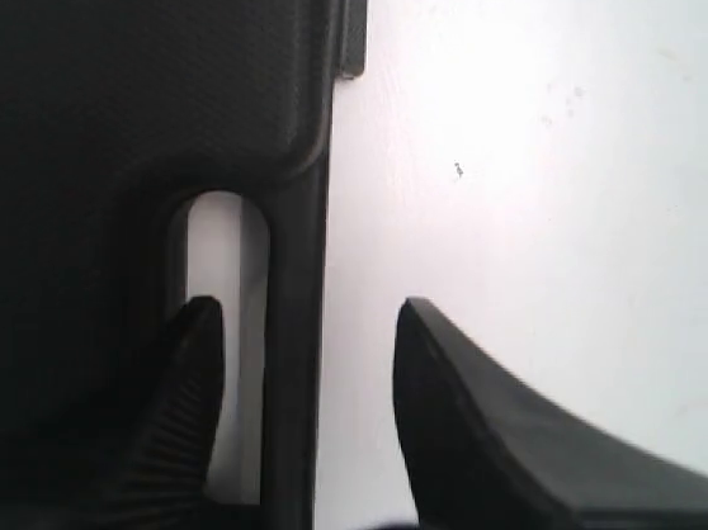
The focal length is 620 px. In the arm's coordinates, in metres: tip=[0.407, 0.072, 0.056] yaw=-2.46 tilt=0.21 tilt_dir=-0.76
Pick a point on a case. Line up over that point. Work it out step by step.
Case: at (86, 74)
Spot straight below the gripper: (308, 317)
Error right in the picture ≈ -0.048 m
Error up in the picture ≈ 0.057 m
Picture right, in the arm's axes = (cos(yaw), sin(yaw)) = (cos(-2.46), sin(-2.46)) = (-0.777, -0.630)
Picture up, in the arm's axes = (-sin(yaw), cos(yaw)) = (0.630, -0.777)
Move = error right * picture right + error up * picture up = -0.048 * (-0.777, -0.630) + 0.057 * (0.630, -0.777) = (0.073, -0.014) m
Goal = tip + move = (0.407, 0.072) + (0.073, -0.014) = (0.480, 0.058) m
Distance to move = sqrt(0.073^2 + (-0.014)^2) = 0.074 m
Lined up already (within 0.02 m)? 0.074 >= 0.02, so no
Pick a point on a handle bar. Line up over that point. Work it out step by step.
Handle bar: at (297, 239)
Spot straight below the gripper: (308, 317)
Error right in the picture ≈ -0.003 m
Error up in the picture ≈ 0.020 m
Picture right, in the arm's axes = (cos(yaw), sin(yaw)) = (cos(-2.46), sin(-2.46)) = (-0.777, -0.630)
Picture up, in the arm's axes = (-sin(yaw), cos(yaw)) = (0.630, -0.777)
Move = error right * picture right + error up * picture up = -0.003 * (-0.777, -0.630) + 0.020 * (0.630, -0.777) = (0.015, -0.014) m
Goal = tip + move = (0.407, 0.072) + (0.015, -0.014) = (0.422, 0.058) m
Distance to move = sqrt(0.015^2 + (-0.014)^2) = 0.021 m
Lined up already (within 0.02 m)? 0.021 >= 0.02, so no
